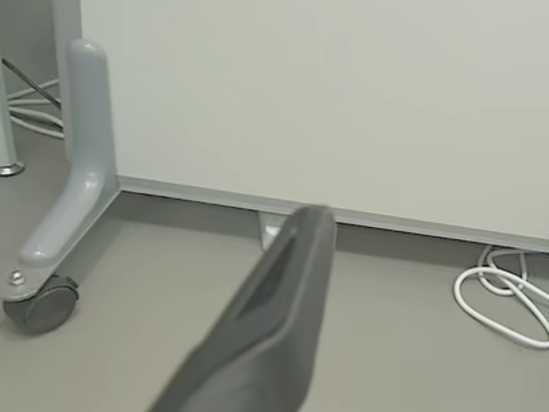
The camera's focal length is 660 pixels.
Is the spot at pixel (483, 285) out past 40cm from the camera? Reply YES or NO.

YES

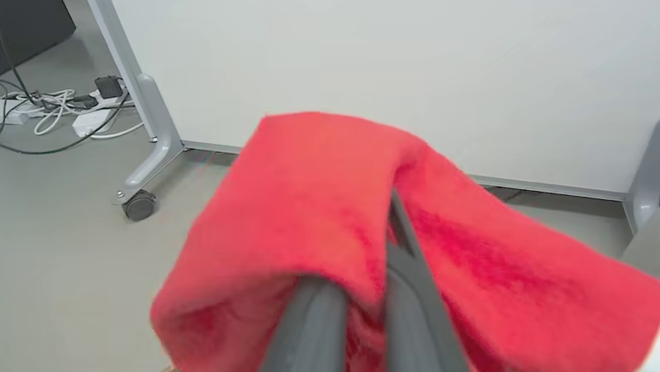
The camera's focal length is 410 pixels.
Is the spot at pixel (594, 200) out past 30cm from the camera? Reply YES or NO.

YES

